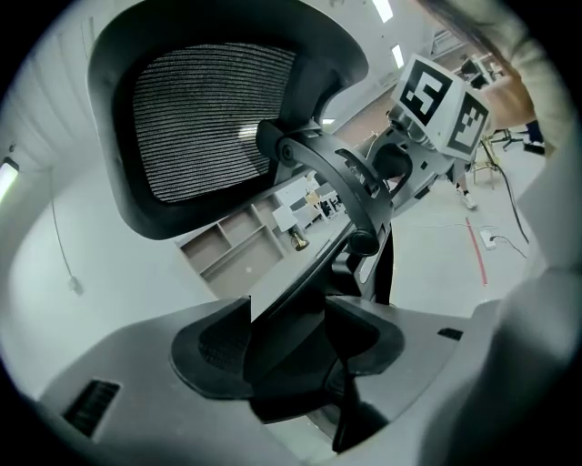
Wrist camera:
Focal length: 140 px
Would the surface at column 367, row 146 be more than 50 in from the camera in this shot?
yes
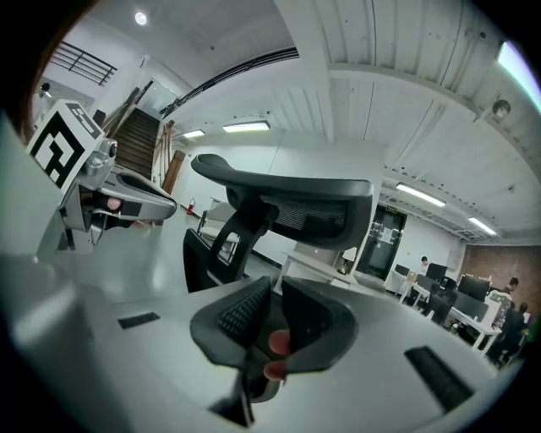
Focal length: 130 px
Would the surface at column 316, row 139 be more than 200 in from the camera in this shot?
no
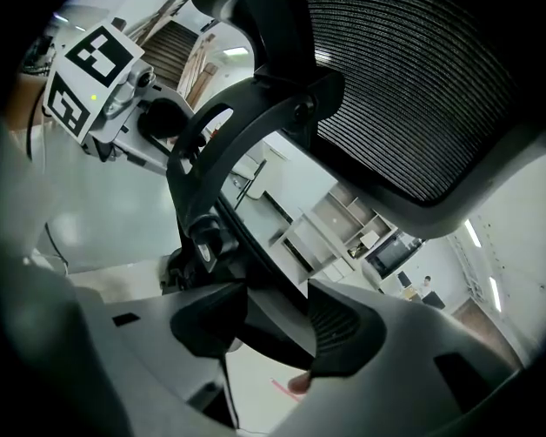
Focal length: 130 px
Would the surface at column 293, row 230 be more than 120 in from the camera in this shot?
no
